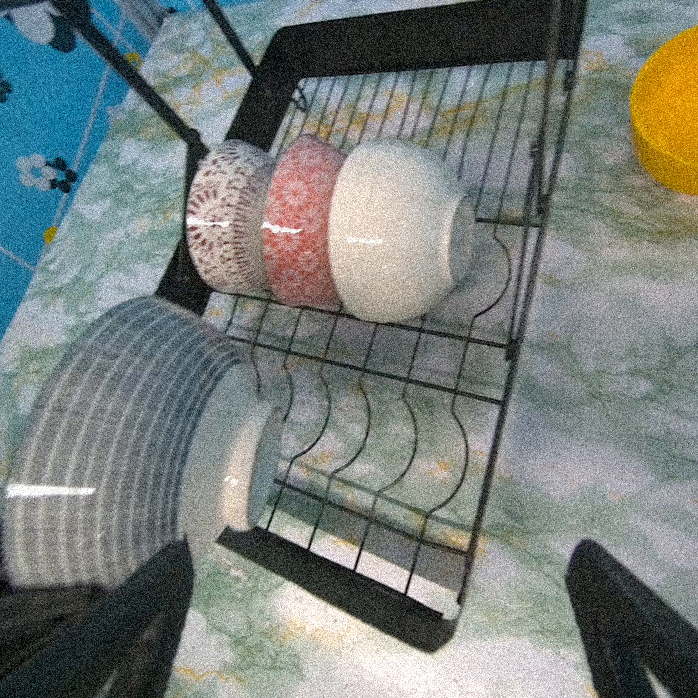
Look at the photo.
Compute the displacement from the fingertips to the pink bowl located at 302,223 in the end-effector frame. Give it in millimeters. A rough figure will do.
44 mm to the left / 40 mm up / 187 mm forward
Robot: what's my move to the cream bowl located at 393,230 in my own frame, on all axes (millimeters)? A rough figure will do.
12 mm to the right / 41 mm up / 164 mm forward
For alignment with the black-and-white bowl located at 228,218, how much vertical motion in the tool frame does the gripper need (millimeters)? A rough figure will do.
38 mm up
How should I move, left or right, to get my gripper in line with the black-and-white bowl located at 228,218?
left
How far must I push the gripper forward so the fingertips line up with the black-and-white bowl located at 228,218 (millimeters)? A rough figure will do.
220 mm
